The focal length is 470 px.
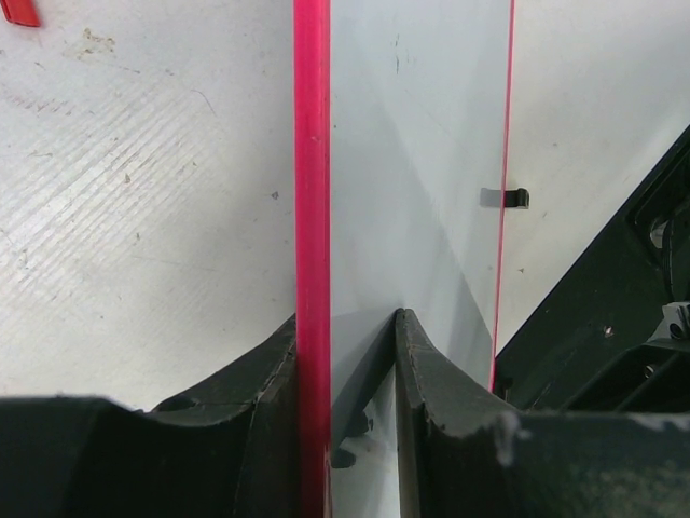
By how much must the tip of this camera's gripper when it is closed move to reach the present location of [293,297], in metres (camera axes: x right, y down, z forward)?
(-0.038, 0.007, 0.170)

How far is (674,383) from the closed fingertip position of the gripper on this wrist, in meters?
0.123

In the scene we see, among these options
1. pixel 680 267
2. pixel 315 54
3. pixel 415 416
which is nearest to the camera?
pixel 415 416

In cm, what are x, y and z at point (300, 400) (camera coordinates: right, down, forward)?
(-1.0, 3.2, 10.5)

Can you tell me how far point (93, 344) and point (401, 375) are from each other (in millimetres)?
252

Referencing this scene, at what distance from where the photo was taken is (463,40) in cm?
18.3

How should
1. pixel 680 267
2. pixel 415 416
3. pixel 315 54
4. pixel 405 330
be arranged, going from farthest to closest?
pixel 680 267 > pixel 405 330 > pixel 315 54 > pixel 415 416

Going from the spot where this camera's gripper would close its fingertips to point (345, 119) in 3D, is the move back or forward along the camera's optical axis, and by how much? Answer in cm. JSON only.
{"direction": "back", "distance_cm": 4.0}

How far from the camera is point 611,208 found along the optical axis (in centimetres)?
40.4

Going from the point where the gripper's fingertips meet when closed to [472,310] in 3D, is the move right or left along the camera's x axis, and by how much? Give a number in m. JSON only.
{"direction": "right", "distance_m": 0.060}

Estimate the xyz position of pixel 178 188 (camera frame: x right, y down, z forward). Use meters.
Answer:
(-0.100, -0.043, 0.287)

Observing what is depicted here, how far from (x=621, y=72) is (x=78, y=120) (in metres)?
0.413

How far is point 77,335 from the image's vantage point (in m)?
0.280

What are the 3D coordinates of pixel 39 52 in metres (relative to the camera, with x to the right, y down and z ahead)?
(-0.162, -0.110, 0.257)

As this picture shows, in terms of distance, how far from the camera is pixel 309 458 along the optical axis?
0.109 metres

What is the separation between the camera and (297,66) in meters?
0.096

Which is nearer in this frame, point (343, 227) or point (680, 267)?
point (343, 227)

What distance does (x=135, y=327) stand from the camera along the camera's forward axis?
0.951ft

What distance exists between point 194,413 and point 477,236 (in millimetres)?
184

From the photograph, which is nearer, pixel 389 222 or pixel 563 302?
pixel 389 222

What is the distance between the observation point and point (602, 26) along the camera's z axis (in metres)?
0.373

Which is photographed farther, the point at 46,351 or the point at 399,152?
the point at 46,351

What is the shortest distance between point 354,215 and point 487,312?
17.4 cm

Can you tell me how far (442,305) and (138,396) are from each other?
0.694 ft

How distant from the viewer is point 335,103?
0.341 ft

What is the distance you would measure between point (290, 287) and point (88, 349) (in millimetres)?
125

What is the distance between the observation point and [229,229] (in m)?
0.300
